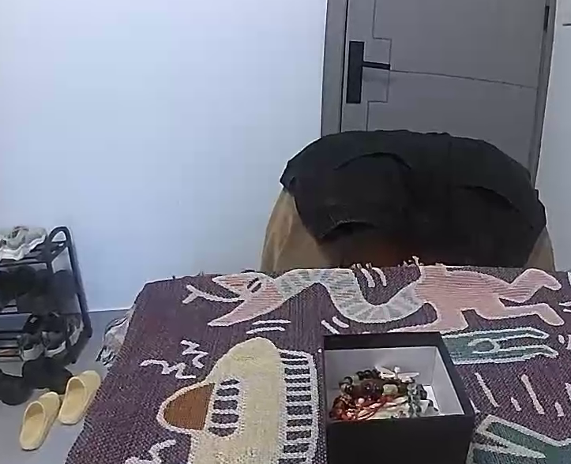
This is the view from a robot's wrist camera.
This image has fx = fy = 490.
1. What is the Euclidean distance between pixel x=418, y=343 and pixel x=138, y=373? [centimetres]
27.4 centimetres
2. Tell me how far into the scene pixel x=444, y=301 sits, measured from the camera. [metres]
0.578 metres
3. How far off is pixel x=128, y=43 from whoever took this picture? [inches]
66.1 inches
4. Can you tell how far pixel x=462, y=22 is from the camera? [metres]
1.660 metres
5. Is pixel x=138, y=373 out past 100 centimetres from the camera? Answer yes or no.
no
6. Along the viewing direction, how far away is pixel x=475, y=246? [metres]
0.782 metres
